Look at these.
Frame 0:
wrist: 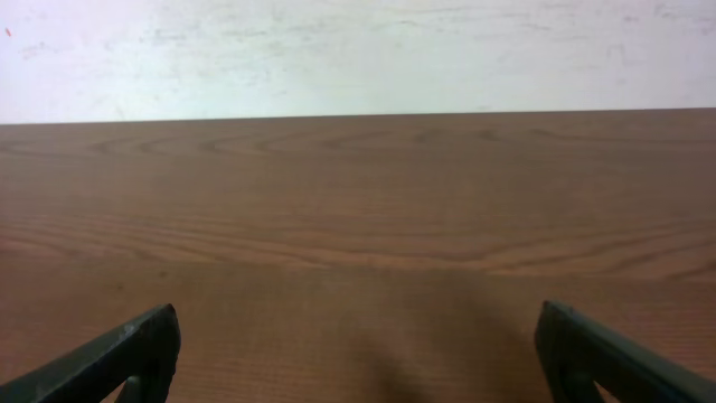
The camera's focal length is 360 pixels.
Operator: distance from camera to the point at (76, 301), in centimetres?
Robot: 32.4 cm
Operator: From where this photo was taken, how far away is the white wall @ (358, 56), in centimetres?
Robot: 56.3 cm
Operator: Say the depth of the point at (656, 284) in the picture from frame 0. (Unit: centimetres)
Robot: 28.7 cm
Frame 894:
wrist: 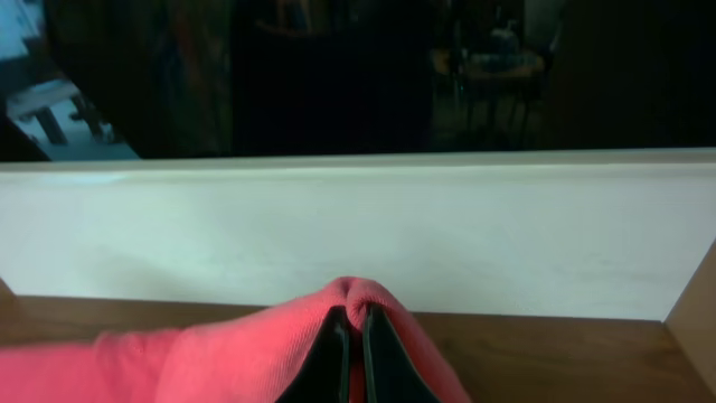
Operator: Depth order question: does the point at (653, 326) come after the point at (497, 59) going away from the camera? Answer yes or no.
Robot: yes
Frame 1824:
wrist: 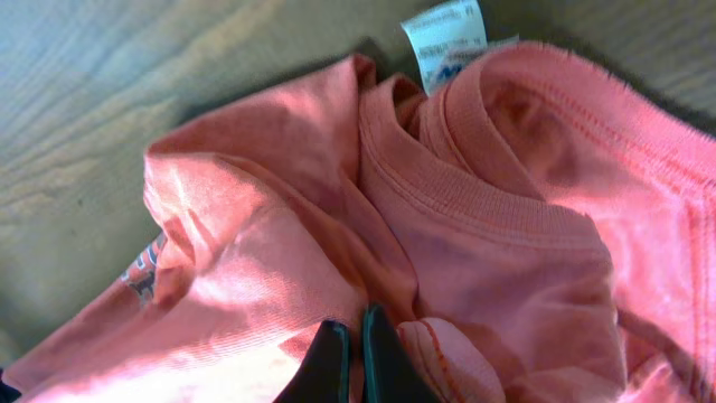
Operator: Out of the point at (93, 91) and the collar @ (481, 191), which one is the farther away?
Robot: the point at (93, 91)
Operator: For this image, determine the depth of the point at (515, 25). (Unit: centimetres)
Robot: 14.8 cm
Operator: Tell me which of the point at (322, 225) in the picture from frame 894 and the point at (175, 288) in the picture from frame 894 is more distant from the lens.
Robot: the point at (175, 288) in the picture from frame 894
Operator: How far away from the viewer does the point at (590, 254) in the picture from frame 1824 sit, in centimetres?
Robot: 14.2 cm
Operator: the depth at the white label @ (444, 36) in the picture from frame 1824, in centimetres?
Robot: 15.5 cm
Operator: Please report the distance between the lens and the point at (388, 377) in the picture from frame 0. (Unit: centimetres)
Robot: 24.6 cm
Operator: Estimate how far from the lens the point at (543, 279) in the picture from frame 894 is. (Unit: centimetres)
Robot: 74.4 cm
